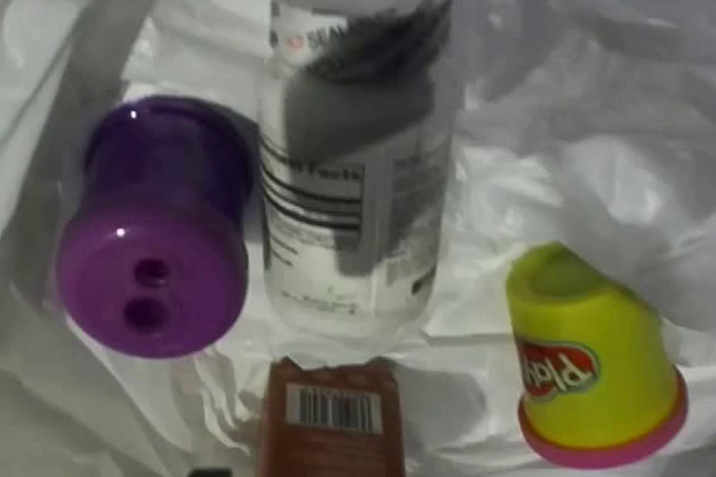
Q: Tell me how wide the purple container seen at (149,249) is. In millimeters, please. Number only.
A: 40
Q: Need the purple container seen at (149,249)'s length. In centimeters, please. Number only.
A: 6.7
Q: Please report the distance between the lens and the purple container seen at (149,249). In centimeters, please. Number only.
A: 21.1
